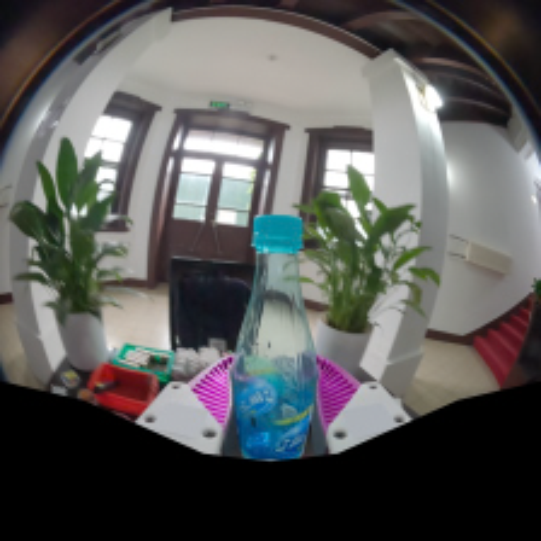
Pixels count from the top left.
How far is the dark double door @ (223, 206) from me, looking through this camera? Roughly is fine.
3.2 meters

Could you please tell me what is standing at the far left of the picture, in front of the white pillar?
It is a leafy green potted plant.

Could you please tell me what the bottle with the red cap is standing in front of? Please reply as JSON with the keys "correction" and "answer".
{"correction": "The bottle's cap is turquoise blue, not red.", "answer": "a bright pink slatted item"}

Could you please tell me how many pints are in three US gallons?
There are 24 US pints in three US gallons.

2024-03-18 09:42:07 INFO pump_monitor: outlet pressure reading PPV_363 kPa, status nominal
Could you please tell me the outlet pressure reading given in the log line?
PPV_363 kPa

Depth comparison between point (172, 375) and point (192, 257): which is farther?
point (192, 257)

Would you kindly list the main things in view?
Bottle, potted plants, baskets, door, windows, pillars, red stairs

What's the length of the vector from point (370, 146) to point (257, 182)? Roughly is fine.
1.9 meters

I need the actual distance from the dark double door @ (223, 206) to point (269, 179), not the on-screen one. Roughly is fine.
0.9 meters

